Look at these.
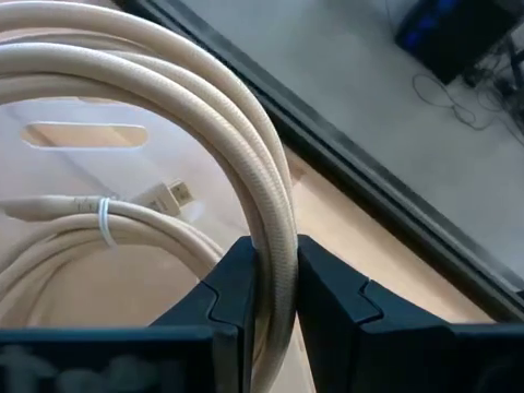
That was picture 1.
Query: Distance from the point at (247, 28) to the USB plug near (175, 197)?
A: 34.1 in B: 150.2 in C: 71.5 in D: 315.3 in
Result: C
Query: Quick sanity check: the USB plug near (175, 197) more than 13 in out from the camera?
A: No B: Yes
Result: A
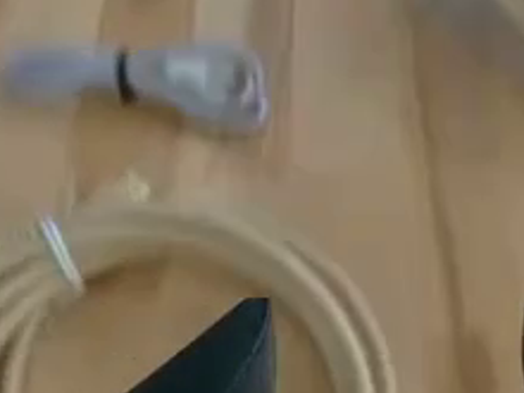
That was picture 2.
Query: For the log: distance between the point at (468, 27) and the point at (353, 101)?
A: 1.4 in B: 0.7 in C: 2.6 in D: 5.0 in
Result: C
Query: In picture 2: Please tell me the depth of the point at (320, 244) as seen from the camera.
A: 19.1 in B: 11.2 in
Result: B
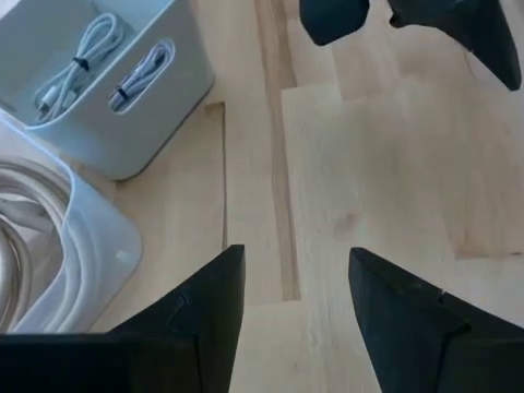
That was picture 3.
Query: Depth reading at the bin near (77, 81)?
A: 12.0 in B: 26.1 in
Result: A
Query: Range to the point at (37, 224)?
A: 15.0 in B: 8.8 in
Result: B
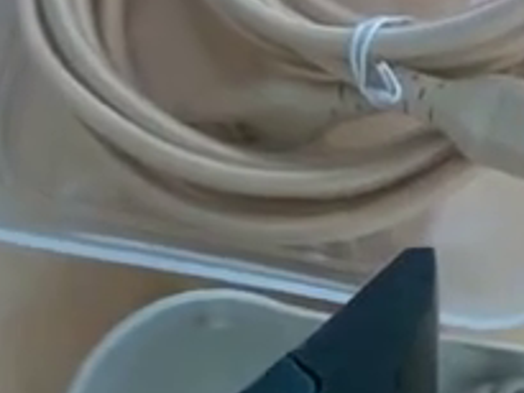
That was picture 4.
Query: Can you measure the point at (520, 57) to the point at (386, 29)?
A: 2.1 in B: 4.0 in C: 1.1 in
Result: C
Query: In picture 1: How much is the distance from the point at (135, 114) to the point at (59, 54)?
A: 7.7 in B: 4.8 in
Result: A
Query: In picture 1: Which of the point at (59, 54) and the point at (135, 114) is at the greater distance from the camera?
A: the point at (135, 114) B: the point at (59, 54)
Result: A
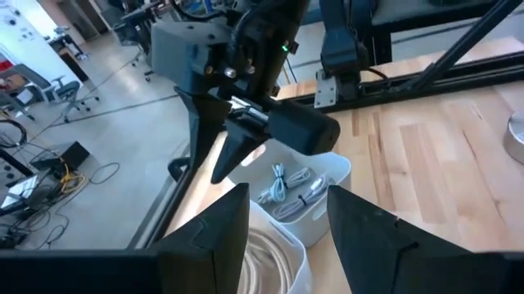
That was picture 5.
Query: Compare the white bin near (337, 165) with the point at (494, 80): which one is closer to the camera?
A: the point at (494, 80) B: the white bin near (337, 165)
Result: B
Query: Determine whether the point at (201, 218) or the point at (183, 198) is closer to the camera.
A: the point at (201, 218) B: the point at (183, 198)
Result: A
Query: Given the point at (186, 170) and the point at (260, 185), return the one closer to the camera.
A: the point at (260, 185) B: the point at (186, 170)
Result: A
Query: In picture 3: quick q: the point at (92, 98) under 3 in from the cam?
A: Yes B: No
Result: B
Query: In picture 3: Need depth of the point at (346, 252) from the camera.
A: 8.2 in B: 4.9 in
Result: A
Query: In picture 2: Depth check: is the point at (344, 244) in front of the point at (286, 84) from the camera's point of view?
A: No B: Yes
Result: B
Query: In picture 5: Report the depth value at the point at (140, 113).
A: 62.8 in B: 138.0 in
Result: B
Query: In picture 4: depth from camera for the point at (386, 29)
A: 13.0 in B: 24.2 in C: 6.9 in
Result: C
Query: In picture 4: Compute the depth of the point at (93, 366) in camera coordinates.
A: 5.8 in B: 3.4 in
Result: A
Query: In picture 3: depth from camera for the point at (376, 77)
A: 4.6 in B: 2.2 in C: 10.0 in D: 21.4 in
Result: C
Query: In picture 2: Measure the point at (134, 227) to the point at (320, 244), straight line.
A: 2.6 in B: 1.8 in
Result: A
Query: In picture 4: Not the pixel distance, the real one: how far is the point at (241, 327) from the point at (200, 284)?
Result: 0.6 in
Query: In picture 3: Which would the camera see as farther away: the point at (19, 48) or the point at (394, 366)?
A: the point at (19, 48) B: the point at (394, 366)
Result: A
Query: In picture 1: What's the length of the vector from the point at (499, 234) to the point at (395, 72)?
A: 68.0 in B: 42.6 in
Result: B
